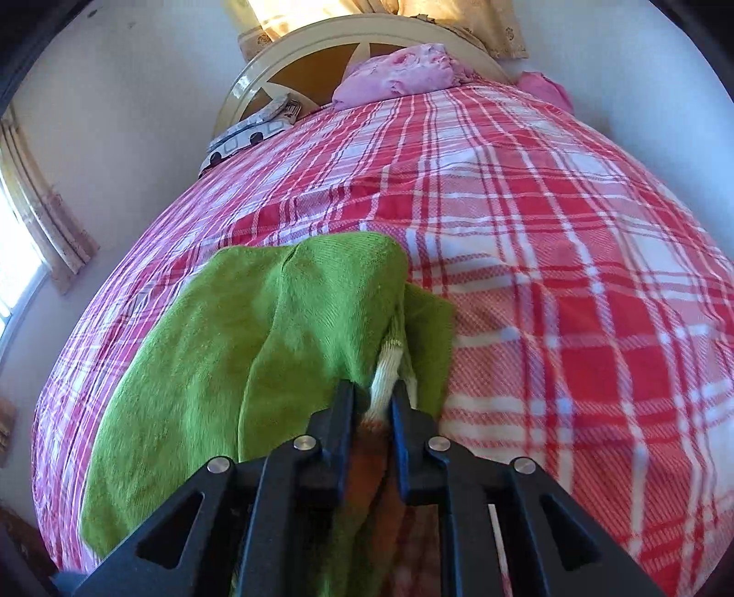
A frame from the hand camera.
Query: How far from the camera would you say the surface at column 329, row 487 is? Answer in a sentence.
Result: The camera is 0.063 m from the surface at column 329, row 487.
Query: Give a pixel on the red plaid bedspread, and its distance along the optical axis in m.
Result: column 574, row 276, 0.139 m
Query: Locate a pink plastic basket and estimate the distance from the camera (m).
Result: I don't see any pink plastic basket in this image.
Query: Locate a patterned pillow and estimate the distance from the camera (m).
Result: column 257, row 126, 1.138 m
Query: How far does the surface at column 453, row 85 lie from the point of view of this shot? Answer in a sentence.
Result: The camera is 0.755 m from the surface at column 453, row 85.
